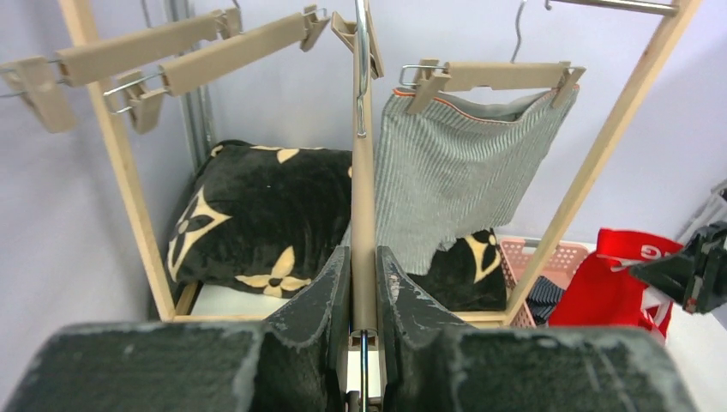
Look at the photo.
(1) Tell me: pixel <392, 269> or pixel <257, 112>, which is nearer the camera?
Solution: pixel <392, 269>
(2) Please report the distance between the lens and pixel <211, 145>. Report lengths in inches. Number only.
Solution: 30.7
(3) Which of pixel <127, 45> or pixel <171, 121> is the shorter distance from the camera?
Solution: pixel <127, 45>
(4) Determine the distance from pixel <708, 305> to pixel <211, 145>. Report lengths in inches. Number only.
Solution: 32.9
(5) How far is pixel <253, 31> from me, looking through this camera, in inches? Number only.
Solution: 14.9
